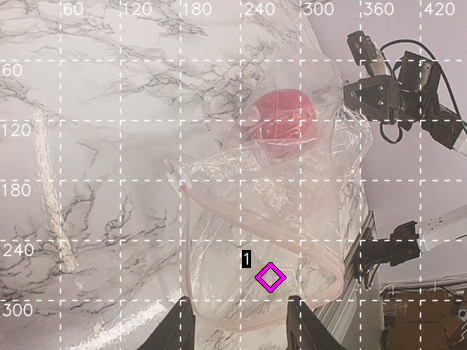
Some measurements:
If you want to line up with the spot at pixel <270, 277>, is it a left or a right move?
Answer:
Right.
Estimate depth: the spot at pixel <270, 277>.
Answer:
247 mm.
